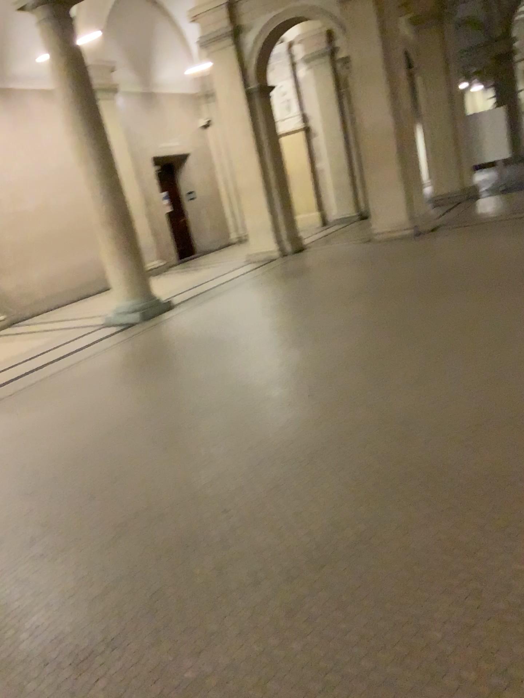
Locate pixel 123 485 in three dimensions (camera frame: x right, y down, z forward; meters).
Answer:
(-0.76, 0.79, 3.19)

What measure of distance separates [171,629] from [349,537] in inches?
29.5

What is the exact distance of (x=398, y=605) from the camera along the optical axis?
1887mm

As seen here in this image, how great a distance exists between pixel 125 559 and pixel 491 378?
2324 mm

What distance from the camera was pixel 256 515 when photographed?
2.60 meters

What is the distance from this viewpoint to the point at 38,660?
201 cm

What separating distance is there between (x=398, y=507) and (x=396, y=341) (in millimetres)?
2357

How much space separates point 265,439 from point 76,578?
131 centimetres

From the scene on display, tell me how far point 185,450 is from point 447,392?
160 cm

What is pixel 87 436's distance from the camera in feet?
13.4

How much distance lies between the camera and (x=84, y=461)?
3660mm

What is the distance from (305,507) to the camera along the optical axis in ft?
8.45

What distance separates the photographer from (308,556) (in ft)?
7.33

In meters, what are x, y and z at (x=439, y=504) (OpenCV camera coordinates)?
(0.73, 0.66, 2.37)

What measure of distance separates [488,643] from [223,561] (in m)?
1.03

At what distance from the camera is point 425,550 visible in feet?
6.93

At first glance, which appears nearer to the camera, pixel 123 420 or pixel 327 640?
pixel 327 640

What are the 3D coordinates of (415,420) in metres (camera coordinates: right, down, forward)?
(0.84, 0.43, 3.19)

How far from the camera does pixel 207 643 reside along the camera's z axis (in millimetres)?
1908
